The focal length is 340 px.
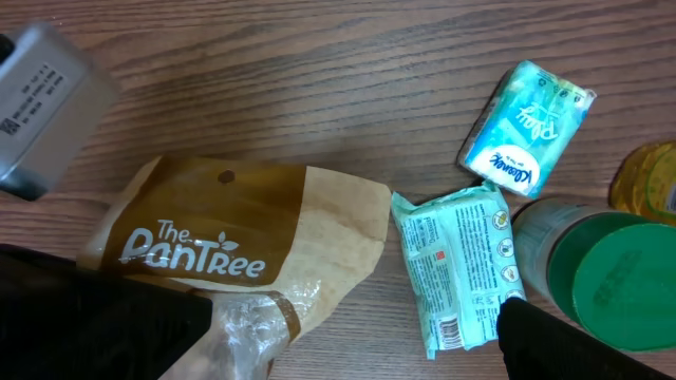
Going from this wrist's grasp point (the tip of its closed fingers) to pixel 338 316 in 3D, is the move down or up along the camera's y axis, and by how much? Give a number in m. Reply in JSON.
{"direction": "down", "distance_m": 0.065}

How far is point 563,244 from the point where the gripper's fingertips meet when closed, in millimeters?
149

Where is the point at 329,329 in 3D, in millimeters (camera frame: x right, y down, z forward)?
(-5, 111, 269)

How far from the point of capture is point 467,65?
237mm

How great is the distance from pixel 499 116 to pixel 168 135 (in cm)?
23.6

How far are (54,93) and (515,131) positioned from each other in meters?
0.226

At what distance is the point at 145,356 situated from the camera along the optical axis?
0.295ft

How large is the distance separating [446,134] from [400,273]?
0.355 feet

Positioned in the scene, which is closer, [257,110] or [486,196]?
[486,196]

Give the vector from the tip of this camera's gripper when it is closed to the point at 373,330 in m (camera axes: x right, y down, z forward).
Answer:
(0.030, 0.076, 0.171)

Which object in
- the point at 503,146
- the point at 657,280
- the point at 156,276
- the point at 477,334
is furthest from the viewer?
the point at 477,334

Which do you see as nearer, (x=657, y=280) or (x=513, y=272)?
(x=657, y=280)

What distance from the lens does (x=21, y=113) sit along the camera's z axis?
0.088 meters

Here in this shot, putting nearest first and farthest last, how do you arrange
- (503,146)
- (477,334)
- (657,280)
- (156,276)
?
1. (156,276)
2. (657,280)
3. (503,146)
4. (477,334)

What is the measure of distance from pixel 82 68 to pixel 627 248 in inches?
9.10

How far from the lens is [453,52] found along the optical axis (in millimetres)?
237

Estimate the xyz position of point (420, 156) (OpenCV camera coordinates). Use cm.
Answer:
(6.2, -2.3, 24.7)

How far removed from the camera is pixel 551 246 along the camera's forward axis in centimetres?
18.9

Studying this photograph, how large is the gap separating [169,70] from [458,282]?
0.260 metres

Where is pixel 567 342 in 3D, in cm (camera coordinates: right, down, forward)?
(4.7, 3.1, 6.8)

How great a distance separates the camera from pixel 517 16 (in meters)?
0.230

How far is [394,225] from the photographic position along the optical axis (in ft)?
0.835

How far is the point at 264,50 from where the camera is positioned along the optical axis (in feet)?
0.812

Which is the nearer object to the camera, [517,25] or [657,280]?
[657,280]

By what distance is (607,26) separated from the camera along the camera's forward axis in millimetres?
226

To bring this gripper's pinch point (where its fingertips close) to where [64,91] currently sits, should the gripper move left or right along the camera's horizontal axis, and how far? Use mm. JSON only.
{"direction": "left", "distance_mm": 75}
